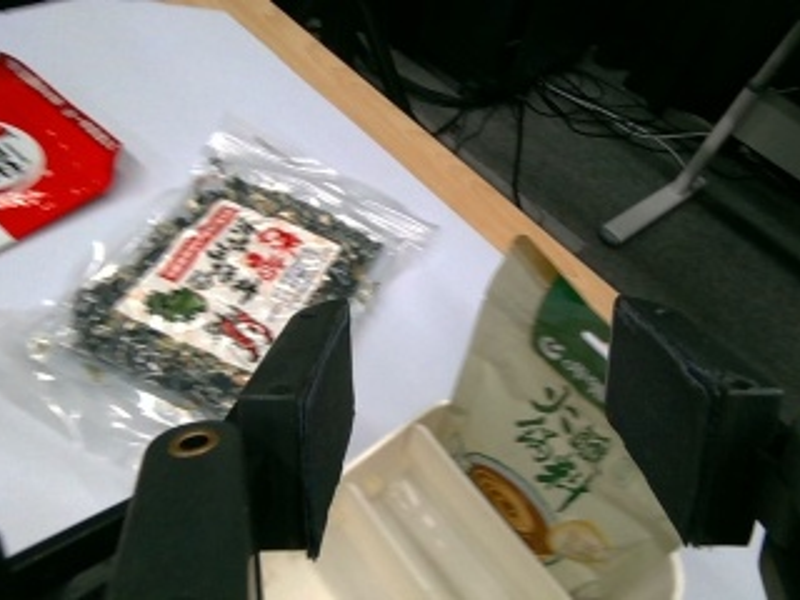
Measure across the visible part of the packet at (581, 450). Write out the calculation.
Real size ≈ 12.9 cm
Edges: (476, 327), (669, 553)
Apparent size = √((669 - 476)² + (553 - 327)²) = 297 px
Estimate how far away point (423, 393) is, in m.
0.364
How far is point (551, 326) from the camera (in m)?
0.227
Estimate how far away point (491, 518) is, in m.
0.266
